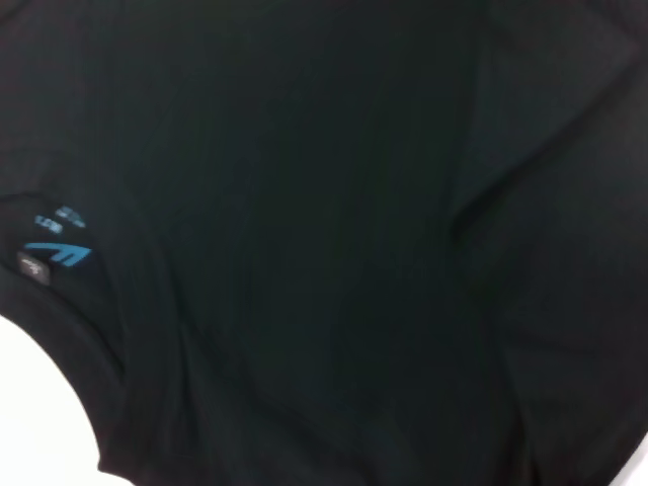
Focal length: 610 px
* **point 597,139 depth (from camera):** 0.193 metres
* **point 594,451 to point 530,467 dist:** 0.020 metres
* **point 569,148 distance from lens:** 0.197 metres
* **point 564,378 distance from viewpoint:** 0.192 metres
* **measured depth of point 530,467:** 0.195 metres
